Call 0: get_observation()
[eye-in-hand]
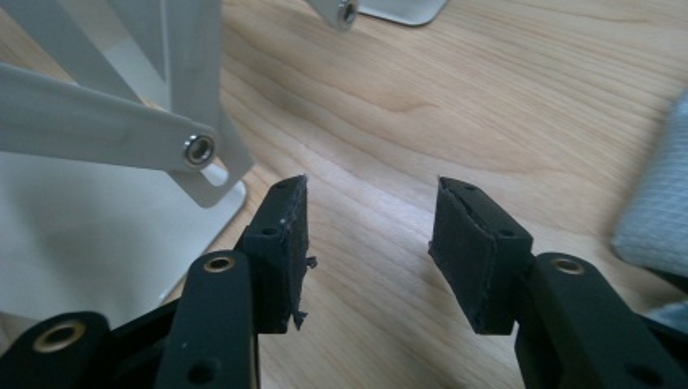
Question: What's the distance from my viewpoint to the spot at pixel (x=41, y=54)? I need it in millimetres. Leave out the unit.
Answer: 198

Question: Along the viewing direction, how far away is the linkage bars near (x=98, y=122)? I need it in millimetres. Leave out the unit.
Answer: 77

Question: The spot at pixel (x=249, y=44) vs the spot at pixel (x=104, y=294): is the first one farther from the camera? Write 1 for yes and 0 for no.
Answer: 1

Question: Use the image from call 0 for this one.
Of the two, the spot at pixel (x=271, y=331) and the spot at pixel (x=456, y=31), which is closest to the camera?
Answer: spot at pixel (x=271, y=331)

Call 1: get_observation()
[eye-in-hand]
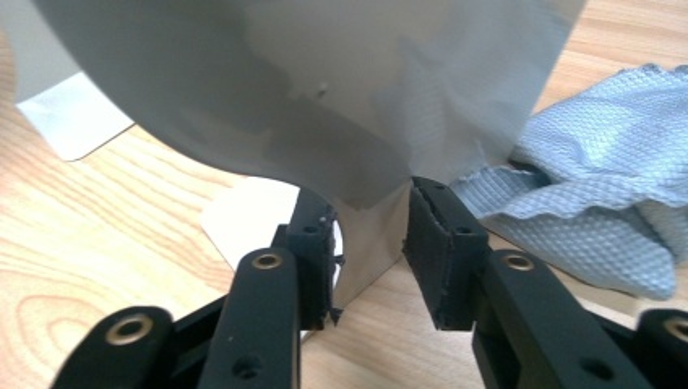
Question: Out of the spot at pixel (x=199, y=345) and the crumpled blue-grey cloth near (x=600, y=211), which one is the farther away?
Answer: crumpled blue-grey cloth near (x=600, y=211)

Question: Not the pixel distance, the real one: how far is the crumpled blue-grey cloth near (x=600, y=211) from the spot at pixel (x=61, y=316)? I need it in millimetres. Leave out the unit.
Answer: 230

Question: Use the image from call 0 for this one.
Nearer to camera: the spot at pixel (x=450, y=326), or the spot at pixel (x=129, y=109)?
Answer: spot at pixel (x=129, y=109)

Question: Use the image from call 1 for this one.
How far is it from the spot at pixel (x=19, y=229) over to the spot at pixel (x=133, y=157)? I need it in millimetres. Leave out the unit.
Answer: 65

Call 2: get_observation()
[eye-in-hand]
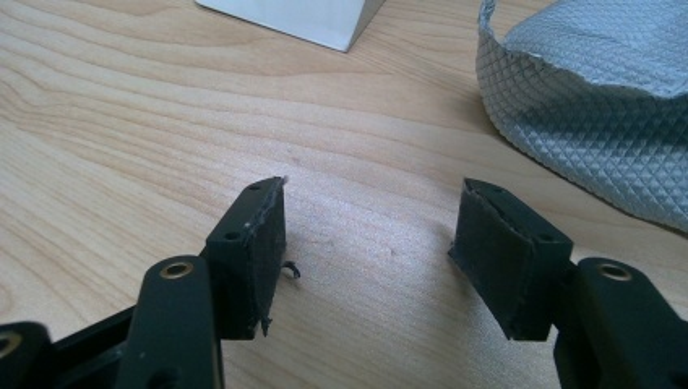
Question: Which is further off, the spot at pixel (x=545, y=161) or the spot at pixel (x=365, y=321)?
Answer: spot at pixel (x=545, y=161)

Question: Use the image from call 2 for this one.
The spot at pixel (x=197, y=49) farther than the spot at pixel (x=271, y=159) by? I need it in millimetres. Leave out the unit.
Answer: 28

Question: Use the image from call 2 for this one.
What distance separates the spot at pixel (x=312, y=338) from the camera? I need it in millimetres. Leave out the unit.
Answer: 96

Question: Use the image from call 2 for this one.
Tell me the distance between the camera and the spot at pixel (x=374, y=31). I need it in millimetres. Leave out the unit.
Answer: 159

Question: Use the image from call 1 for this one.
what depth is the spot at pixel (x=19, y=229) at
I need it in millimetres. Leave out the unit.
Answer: 182

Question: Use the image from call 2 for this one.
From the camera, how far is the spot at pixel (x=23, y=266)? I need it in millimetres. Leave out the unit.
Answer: 105

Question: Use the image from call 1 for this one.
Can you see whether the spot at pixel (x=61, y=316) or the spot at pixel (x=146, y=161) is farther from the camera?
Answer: spot at pixel (x=146, y=161)

